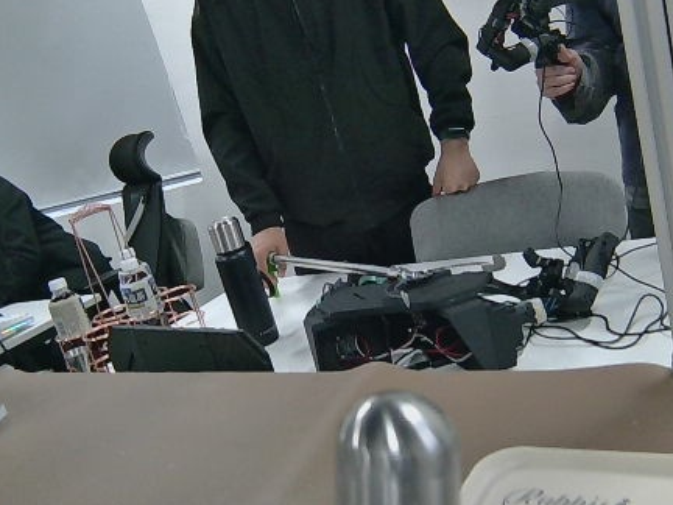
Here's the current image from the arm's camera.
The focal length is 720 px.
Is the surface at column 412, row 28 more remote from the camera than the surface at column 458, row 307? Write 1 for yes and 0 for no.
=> 1
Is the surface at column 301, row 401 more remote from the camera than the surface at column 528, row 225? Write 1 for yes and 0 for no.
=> 0
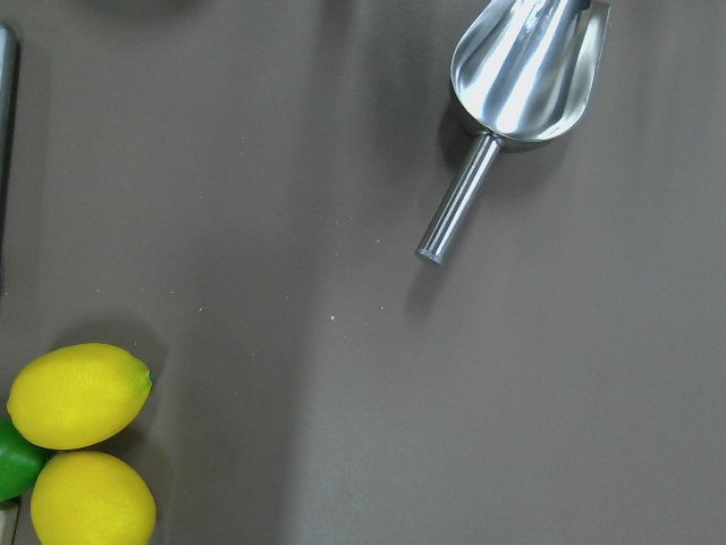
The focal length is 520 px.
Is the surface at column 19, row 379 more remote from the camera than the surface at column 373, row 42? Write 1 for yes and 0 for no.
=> 0
